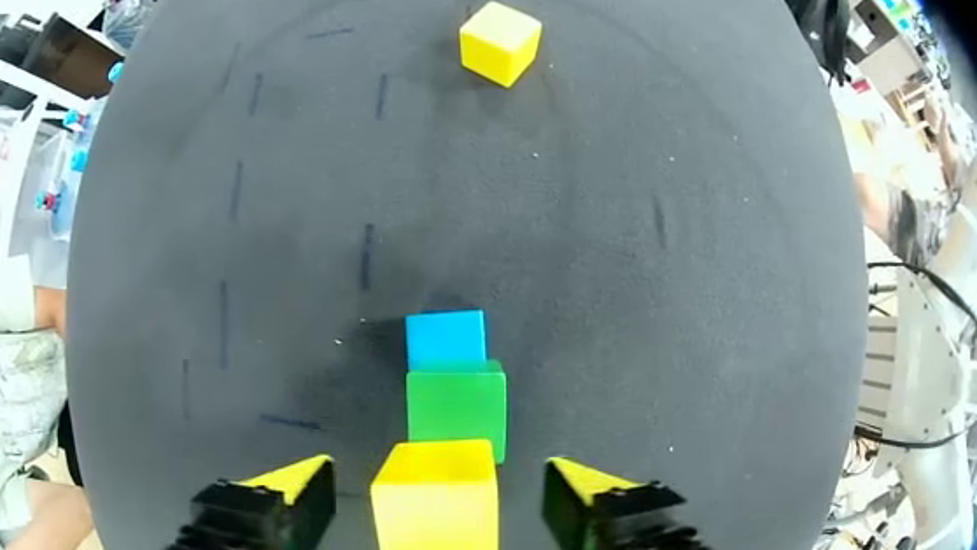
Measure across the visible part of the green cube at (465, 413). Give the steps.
Physical span ≈ 3.0 cm
Endpoints: (409, 416), (507, 411)
Apparent span = sqrt((507 - 409)^2 + (416 - 411)^2) = 98 px
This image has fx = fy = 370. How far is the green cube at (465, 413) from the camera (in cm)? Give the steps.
Distance = focal length * physical span / apparent span = 370 * 3.0 / 98 = 11.3 cm
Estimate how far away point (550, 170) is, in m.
0.162
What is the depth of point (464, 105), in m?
0.165
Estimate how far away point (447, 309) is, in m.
0.168
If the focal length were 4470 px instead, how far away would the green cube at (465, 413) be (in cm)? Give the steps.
Distance = focal length * physical span / apparent span = 4470 * 3.0 / 98 = 136.8 cm
